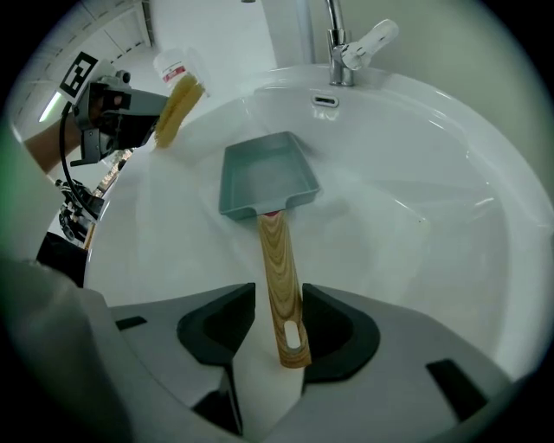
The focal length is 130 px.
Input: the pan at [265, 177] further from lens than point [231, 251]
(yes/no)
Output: yes
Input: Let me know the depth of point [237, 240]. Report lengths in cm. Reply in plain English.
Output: In camera coordinates, point [237, 240] has a depth of 19.3 cm.
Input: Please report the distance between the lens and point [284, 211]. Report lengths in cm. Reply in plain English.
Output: The range from the camera to point [284, 211] is 16.7 cm.
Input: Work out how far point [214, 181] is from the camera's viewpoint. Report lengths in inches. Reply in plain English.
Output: Relative to the camera, point [214, 181] sits at a depth of 10.7 in.
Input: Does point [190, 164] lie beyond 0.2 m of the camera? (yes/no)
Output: yes
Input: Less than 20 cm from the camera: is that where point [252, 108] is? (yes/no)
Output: no
